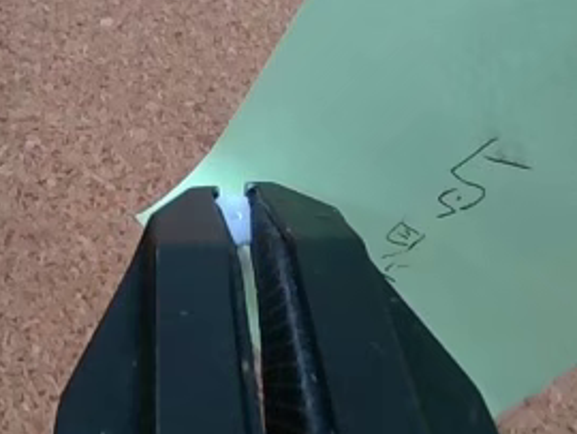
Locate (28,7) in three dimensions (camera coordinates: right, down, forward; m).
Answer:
(-0.065, -0.053, 0.202)

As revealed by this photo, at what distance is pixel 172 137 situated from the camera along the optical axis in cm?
18.9

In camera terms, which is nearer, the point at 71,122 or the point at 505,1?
the point at 505,1

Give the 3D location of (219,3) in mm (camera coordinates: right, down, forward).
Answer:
(-18, -57, 220)

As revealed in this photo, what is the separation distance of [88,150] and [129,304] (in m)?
0.110

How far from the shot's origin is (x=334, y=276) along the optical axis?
78 millimetres

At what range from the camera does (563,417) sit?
17.4 centimetres

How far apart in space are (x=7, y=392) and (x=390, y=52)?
88mm

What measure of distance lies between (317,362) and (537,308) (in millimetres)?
48

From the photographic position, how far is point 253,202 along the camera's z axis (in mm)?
99

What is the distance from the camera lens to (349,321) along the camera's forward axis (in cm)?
7.3

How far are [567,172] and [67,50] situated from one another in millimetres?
131

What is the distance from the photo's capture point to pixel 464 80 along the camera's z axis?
4.17 inches

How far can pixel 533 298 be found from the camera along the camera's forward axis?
10.9cm

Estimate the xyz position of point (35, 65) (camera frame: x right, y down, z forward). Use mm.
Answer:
(-60, -36, 191)

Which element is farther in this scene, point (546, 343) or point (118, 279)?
point (118, 279)

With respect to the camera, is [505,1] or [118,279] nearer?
[505,1]

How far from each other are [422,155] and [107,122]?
0.097 metres

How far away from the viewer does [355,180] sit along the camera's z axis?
113 millimetres

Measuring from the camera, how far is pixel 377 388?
0.223ft
